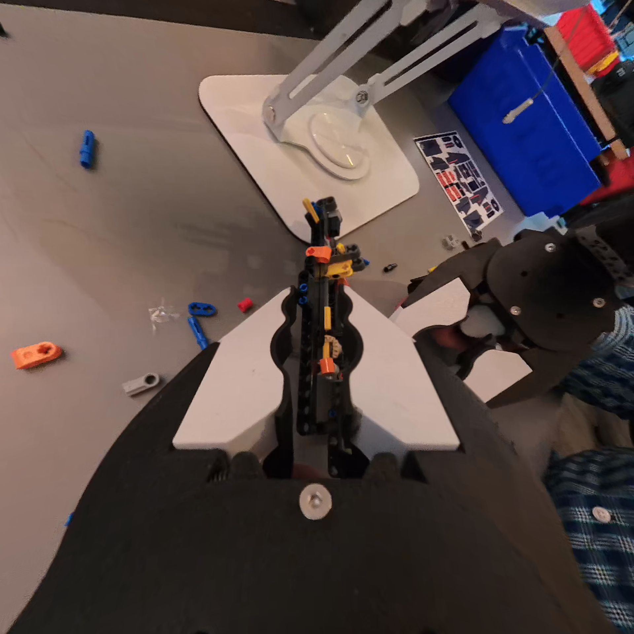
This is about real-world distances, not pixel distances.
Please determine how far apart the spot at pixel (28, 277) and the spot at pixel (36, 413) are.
around 6.7 cm
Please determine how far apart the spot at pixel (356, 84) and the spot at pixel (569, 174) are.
around 37.9 cm
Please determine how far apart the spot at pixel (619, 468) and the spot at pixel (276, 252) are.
around 37.0 cm
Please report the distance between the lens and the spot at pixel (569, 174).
around 43.1 cm
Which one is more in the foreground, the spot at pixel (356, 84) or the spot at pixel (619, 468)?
the spot at pixel (619, 468)
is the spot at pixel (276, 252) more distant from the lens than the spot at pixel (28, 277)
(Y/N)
Y
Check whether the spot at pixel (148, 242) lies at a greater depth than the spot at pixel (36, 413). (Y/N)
Y
